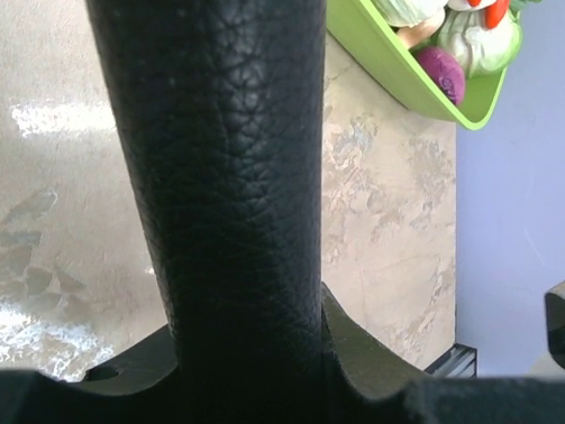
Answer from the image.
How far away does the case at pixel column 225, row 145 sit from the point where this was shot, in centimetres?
6 cm
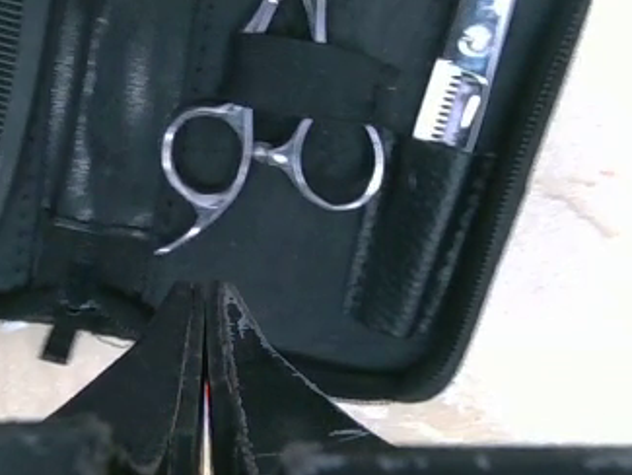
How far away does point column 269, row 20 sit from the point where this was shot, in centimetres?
18 cm
